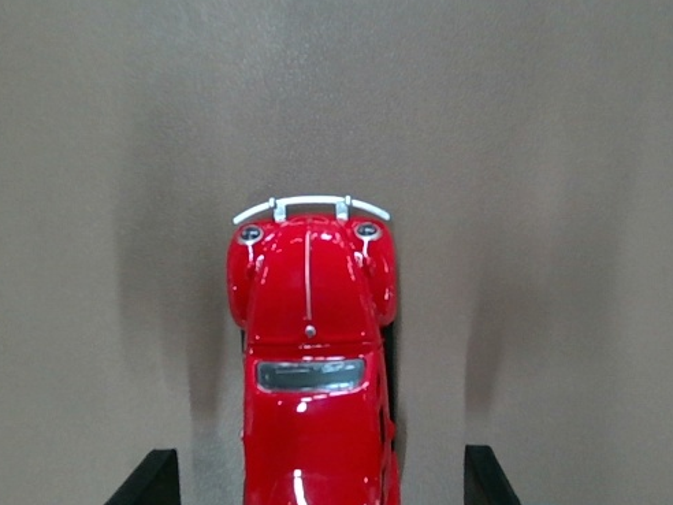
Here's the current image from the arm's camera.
Measured from the camera, the spot at pixel [122, 449] sits behind the tiny glossy red beetle toy at [312, 400] by 4 cm.
The distance from the spot at pixel [122, 449] to the tiny glossy red beetle toy at [312, 400] is 8 cm.
A string stretched from the spot at pixel [617, 397] to the spot at pixel [345, 455] would measure 9 cm.
